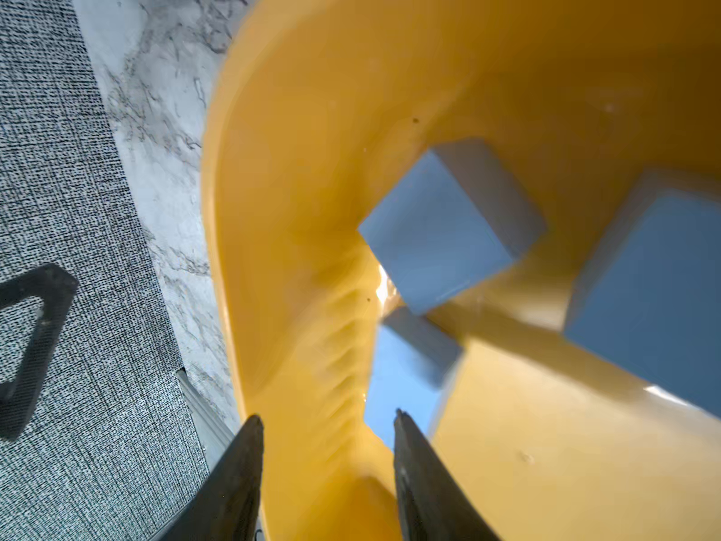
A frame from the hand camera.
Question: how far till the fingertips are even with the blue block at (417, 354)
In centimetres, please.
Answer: About 1.8 centimetres.

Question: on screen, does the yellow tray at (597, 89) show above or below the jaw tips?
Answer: In the frame, the yellow tray at (597, 89) is above the jaw tips.

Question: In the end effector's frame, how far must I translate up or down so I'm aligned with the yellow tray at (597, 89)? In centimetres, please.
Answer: The up/down move of the end effector in its own frame that lines it up with the yellow tray at (597, 89) is 9.0 centimetres up.

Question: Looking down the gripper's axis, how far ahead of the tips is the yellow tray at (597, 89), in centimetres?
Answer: The yellow tray at (597, 89): 1.3 centimetres.

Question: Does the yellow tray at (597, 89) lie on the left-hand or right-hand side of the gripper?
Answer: I'm going with right.

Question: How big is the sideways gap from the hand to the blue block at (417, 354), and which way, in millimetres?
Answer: Roughly 30 millimetres to the right for the blue block at (417, 354).

